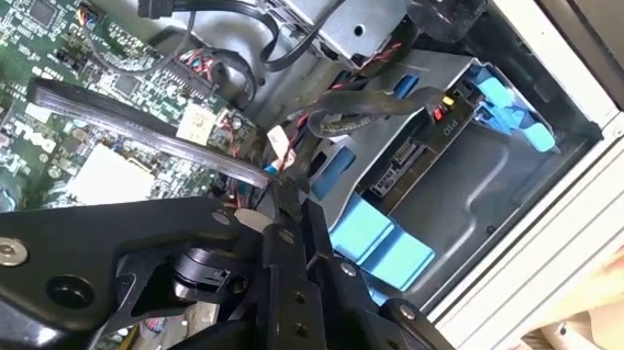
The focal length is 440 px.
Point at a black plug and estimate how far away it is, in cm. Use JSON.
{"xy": [156, 6], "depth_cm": 23.6}
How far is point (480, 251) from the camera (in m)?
0.209
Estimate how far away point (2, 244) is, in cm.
7.0
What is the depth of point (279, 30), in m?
0.271
